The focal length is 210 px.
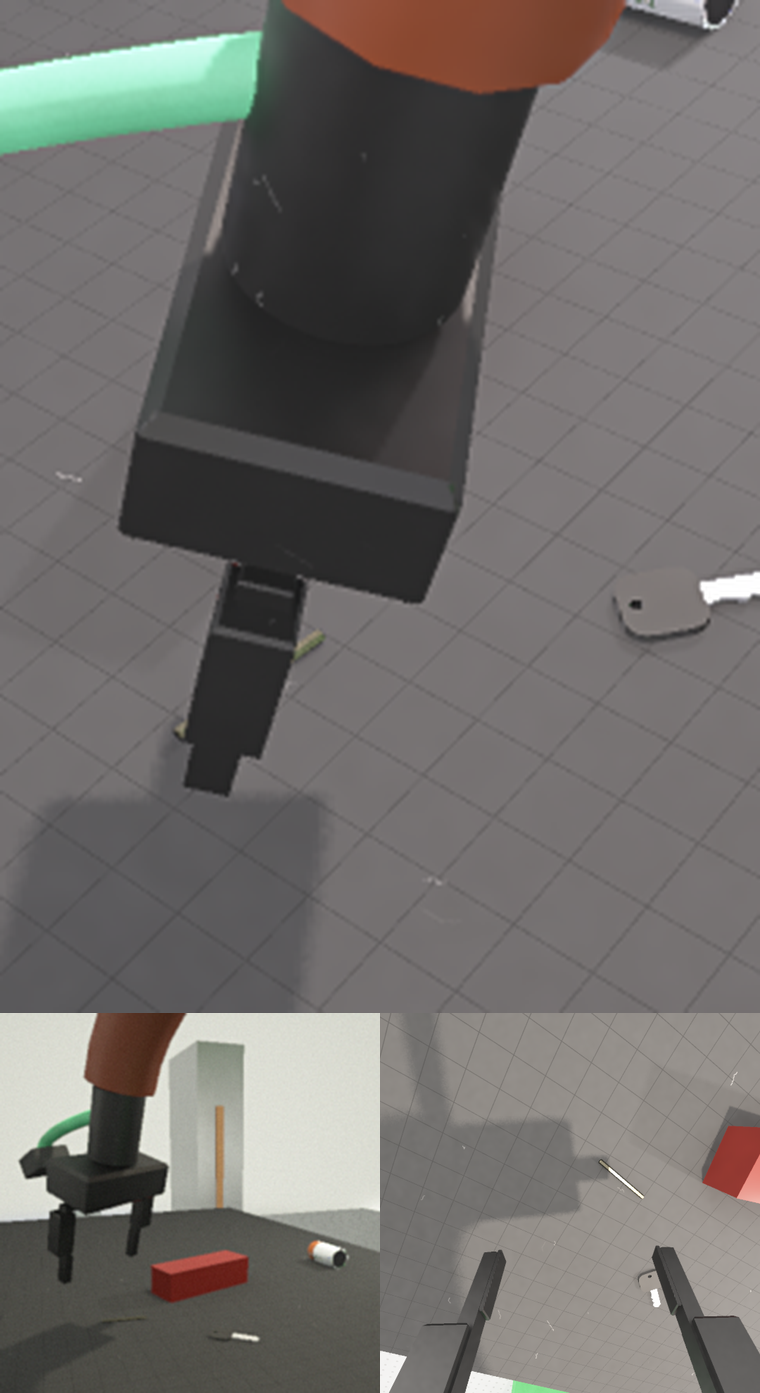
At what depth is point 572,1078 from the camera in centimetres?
15.1

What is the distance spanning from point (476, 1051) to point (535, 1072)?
0.127ft

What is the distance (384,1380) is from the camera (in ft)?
4.228

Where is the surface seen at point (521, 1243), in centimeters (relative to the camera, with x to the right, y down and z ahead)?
(-4.3, 3.6, 19.6)

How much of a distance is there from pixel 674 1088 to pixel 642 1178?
7.0 centimetres

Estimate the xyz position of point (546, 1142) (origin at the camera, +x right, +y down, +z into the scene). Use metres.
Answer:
(-0.017, -0.046, 0.166)

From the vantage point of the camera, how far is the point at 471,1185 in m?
0.174

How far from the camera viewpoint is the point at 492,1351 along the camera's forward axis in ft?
0.805

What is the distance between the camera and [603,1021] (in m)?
0.140

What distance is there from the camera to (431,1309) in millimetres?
217

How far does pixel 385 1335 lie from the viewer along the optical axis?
0.737ft

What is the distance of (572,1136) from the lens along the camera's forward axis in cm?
16.5

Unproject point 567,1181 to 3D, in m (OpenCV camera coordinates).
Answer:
(-0.002, -0.018, 0.178)

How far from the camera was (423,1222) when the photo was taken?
18.3 centimetres

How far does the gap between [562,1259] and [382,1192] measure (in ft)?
0.505
